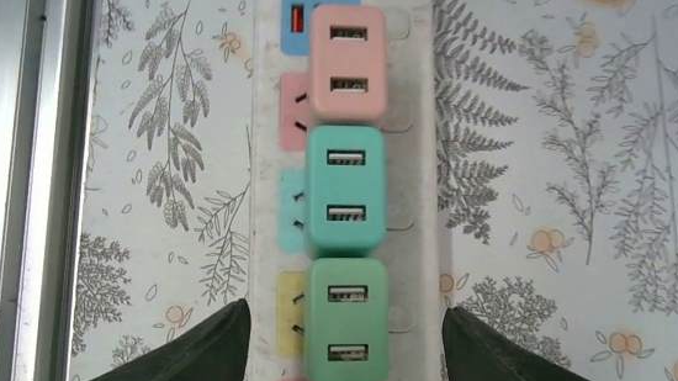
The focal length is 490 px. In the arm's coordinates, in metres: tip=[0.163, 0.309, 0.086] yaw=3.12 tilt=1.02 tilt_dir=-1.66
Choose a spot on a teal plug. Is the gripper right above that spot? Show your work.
Teal plug: pixel (347, 191)
Spot straight below the gripper: (345, 315)
Offset right in the picture ≈ 0.000 m
Offset up in the picture ≈ 0.039 m
Picture right, in the arm's axes = (cos(yaw), sin(yaw)) = (cos(3.12), sin(3.12)) = (-1.000, 0.022)
Picture up, in the arm's axes = (-sin(yaw), cos(yaw)) = (-0.022, -1.000)
Move = offset right × picture right + offset up × picture up = 0.000 × (-1.000, 0.022) + 0.039 × (-0.022, -1.000) = (-0.001, -0.039) m
Target = tip + move = (0.163, 0.309) + (-0.001, -0.039) = (0.162, 0.270) m
Length of the move = √((-0.001)² + (-0.039)²) = 0.039 m
Lined up (within 0.02 m)? 0.039 ≥ 0.02, so no
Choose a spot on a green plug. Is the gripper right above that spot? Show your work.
Green plug: pixel (347, 322)
Spot straight below the gripper: (345, 315)
Offset right in the picture ≈ 0.001 m
Offset up in the picture ≈ -0.002 m
Picture right, in the arm's axes = (cos(yaw), sin(yaw)) = (cos(3.12), sin(3.12)) = (-1.000, 0.022)
Picture up, in the arm's axes = (-sin(yaw), cos(yaw)) = (-0.022, -1.000)
Move = offset right × picture right + offset up × picture up = 0.001 × (-1.000, 0.022) + (-0.002) × (-0.022, -1.000) = (-0.001, 0.002) m
Target = tip + move = (0.163, 0.309) + (-0.001, 0.002) = (0.162, 0.311) m
Length of the move = √((-0.001)² + 0.002²) = 0.002 m
Lined up (within 0.02 m)? 0.002 < 0.02, so yes
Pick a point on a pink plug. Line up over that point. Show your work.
Pink plug: pixel (348, 61)
Spot straight below the gripper: (345, 315)
Offset right in the picture ≈ 0.001 m
Offset up in the picture ≈ 0.082 m
Picture right, in the arm's axes = (cos(yaw), sin(yaw)) = (cos(3.12), sin(3.12)) = (-1.000, 0.022)
Picture up, in the arm's axes = (-sin(yaw), cos(yaw)) = (-0.022, -1.000)
Move = offset right × picture right + offset up × picture up = 0.001 × (-1.000, 0.022) + 0.082 × (-0.022, -1.000) = (-0.003, -0.082) m
Target = tip + move = (0.163, 0.309) + (-0.003, -0.082) = (0.160, 0.227) m
Length of the move = √((-0.003)² + (-0.082)²) = 0.082 m
Already lined up (within 0.02 m)? 0.082 ≥ 0.02, so no
